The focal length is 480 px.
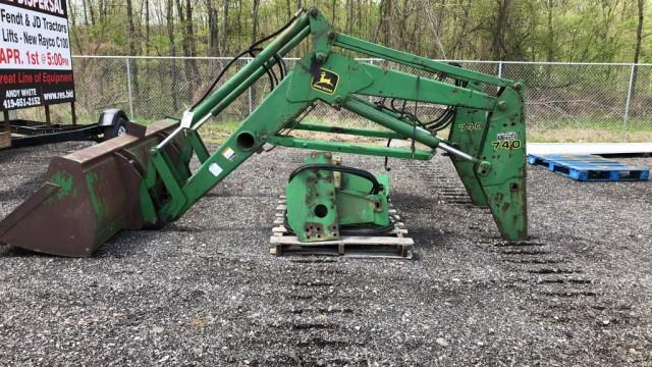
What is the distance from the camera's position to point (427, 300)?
3742 mm

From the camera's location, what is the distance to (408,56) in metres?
4.63

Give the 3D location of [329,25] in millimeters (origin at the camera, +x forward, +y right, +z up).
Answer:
(4539, 33, 1474)

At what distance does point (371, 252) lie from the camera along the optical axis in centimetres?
466

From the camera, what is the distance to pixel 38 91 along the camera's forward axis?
25.7ft

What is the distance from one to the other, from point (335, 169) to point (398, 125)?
868 millimetres

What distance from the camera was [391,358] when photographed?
297 cm

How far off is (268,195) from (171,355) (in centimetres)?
417

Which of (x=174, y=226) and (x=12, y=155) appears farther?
(x=12, y=155)

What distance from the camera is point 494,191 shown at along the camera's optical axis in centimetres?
486

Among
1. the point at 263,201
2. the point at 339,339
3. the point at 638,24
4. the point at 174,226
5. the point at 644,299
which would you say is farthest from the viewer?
the point at 638,24

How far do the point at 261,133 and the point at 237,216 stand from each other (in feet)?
4.88

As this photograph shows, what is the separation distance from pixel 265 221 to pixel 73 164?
2.14 metres

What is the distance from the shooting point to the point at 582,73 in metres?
15.5

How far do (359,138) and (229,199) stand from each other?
21.2ft

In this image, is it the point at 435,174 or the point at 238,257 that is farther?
the point at 435,174

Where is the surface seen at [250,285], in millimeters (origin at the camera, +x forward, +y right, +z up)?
(3922, -614, -829)

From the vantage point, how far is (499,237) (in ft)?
17.5

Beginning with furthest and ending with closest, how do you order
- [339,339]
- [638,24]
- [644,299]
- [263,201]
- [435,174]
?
[638,24] > [435,174] > [263,201] > [644,299] > [339,339]

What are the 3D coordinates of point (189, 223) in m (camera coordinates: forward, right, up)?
(5.52, -1.55, -0.46)

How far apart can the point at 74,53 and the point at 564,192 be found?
19.2m

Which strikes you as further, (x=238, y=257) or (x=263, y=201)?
(x=263, y=201)

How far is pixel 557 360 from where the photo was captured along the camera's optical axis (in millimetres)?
3002
